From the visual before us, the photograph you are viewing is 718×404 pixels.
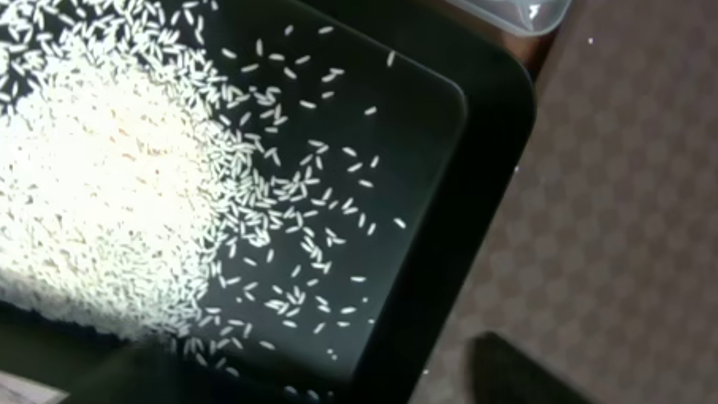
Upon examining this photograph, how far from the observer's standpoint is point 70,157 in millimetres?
202

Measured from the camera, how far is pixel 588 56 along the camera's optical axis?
0.861 feet

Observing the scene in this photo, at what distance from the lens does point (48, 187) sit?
202 millimetres

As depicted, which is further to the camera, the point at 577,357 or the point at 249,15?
the point at 577,357

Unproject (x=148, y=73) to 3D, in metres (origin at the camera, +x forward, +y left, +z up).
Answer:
(0.207, 0.089, 0.054)

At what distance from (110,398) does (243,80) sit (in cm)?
17.2

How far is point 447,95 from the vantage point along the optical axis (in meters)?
0.245

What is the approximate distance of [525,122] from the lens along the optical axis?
0.217 metres

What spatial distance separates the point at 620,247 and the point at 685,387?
0.304 feet

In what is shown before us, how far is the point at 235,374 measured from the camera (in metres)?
0.234

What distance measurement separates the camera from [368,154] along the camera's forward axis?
238mm

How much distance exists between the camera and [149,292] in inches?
8.62

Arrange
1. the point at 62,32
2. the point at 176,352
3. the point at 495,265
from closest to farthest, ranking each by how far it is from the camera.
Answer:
the point at 62,32, the point at 176,352, the point at 495,265

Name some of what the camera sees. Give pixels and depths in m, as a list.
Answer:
- black tray (487, 99): 0.236 m
- large brown serving tray (693, 178): 0.288 m

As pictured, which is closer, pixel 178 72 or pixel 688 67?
pixel 178 72

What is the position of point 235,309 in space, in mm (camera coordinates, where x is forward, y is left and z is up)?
(231, 56, -48)

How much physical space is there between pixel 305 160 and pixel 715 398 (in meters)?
0.270

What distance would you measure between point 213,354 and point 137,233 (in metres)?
0.064
